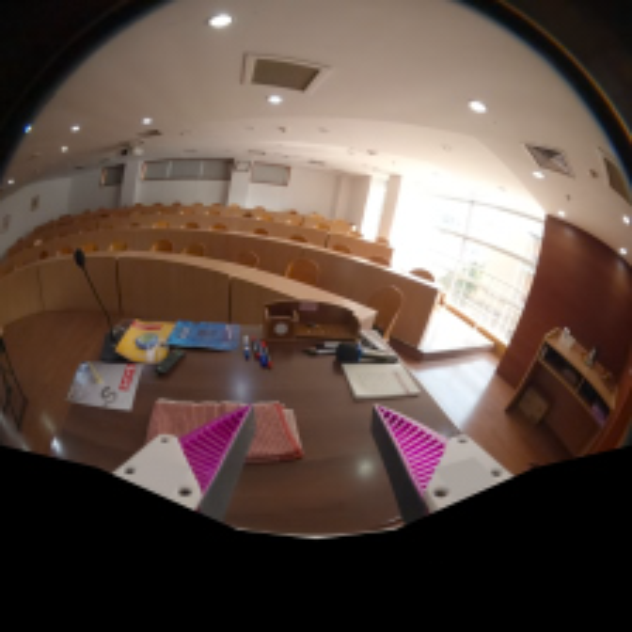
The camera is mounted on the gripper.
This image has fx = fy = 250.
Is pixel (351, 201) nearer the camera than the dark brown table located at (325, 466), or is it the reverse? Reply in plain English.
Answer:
The dark brown table located at (325, 466) is closer to the camera.
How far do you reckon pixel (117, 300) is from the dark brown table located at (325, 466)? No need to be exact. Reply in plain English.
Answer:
Around 319 cm.
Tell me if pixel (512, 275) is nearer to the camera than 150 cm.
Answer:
No.
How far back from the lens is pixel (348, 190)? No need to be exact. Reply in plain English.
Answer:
Maybe 715 cm.
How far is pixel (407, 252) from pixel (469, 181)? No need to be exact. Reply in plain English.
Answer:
Just about 278 cm.
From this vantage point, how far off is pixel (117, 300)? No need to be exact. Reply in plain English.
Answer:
About 235 cm from the camera.
